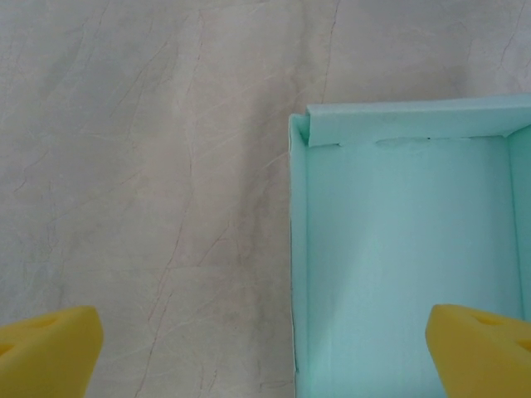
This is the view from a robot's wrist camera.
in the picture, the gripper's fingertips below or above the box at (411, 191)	Below.
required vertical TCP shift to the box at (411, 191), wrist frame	Up 5 millimeters.
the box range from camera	163 millimeters.
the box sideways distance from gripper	Right 75 millimeters.
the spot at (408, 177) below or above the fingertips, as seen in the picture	Above.
